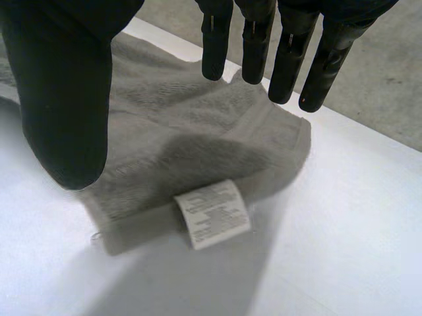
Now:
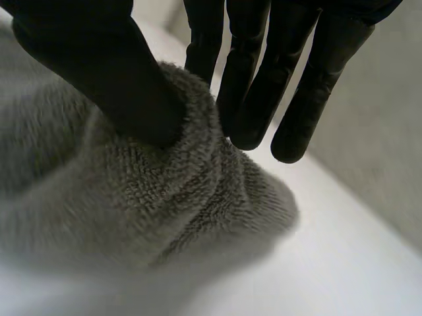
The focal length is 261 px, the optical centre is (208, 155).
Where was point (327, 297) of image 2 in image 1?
[339, 183]
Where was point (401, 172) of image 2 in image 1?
[382, 70]
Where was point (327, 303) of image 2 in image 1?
[340, 187]
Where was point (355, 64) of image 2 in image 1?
out of view
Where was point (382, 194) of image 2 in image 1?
[371, 97]
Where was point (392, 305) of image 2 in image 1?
[400, 179]
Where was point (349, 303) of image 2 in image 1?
[360, 184]
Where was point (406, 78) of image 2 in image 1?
out of view
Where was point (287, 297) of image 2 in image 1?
[304, 188]
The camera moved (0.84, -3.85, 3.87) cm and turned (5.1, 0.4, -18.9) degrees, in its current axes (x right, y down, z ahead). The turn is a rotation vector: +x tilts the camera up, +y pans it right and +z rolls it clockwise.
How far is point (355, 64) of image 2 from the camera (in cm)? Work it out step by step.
Same point in image 1: out of view, so can't triangulate
Estimated depth ≈ 53.7 cm
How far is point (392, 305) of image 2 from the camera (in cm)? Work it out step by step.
Same point in image 1: (400, 179)
Lens distortion: small
Without the rotation = (400, 179) rotated by (-5.1, -0.4, 18.9) degrees = (379, 264)
Disparity in y = 264 - 305 = -41 px
Pixels from centre = 264 - 155 = 109 px
Depth = (focal length × move down - pixels from centre × move ahead) / disparity = (261 × (-3.85) - 109 × 3.87) / (-41) = (-1004.85 - 421.83) / (-41) = -1426.68 / (-41) = 34.8 cm
